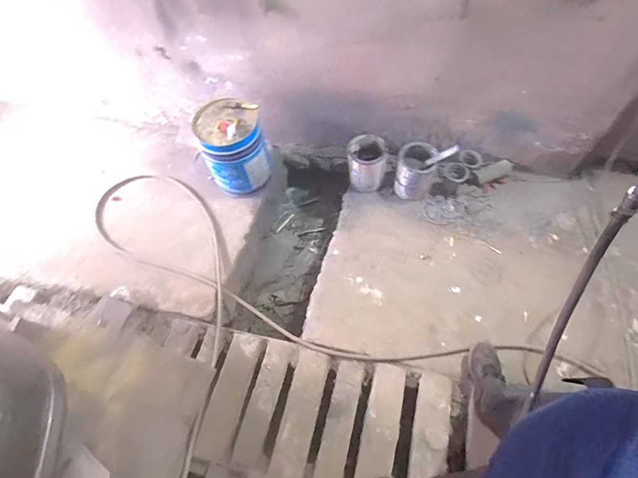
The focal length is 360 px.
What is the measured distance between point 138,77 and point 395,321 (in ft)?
6.032

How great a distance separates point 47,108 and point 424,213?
2.204 m

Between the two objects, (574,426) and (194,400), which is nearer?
(574,426)

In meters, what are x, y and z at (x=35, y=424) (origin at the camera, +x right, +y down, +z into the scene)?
(-0.636, 0.417, 0.835)

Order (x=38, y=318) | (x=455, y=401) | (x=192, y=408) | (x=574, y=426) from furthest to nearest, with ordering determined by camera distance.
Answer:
1. (x=38, y=318)
2. (x=192, y=408)
3. (x=455, y=401)
4. (x=574, y=426)

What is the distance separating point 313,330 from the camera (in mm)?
1382

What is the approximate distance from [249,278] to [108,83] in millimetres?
1365

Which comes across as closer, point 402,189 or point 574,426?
point 574,426

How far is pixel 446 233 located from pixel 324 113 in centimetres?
81.7

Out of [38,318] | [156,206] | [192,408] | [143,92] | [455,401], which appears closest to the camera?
[455,401]

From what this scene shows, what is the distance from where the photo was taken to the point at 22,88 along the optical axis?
6.889 feet

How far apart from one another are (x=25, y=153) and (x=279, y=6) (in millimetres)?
1712

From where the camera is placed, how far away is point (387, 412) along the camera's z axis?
123.9 cm

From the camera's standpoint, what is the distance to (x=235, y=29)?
1470 mm

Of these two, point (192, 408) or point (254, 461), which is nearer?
point (254, 461)

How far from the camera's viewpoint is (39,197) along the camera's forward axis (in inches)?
77.54

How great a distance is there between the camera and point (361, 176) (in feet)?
5.382

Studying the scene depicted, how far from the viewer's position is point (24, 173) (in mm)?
2029

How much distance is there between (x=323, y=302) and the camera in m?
1.427

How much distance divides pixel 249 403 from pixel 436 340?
72.7cm

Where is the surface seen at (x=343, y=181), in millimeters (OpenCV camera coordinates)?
(145, -324, 2020)

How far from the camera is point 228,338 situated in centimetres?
145.6

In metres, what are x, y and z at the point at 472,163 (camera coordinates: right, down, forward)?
(0.761, -0.373, 1.737)
